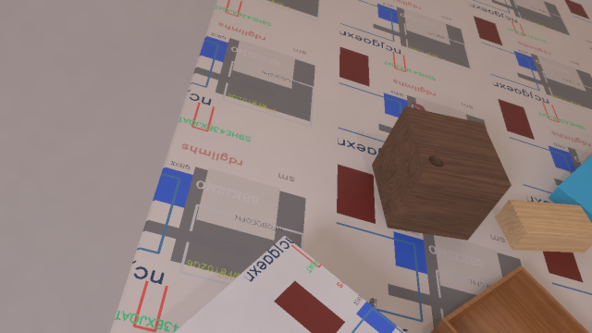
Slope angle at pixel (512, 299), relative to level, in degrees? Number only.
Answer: 1
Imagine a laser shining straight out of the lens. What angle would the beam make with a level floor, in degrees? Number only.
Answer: 40
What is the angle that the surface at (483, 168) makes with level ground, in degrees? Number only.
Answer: 0
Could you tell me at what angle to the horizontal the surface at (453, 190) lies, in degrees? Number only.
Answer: 90
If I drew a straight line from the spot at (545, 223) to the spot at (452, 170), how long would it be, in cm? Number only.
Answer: 14.0
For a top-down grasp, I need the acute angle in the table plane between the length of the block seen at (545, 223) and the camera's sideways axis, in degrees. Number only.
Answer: 12
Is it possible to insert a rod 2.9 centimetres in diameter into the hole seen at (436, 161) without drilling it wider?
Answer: No
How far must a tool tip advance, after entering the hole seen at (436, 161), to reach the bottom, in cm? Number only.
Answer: 0.8
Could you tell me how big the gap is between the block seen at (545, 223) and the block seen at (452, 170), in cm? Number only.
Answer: 4.3
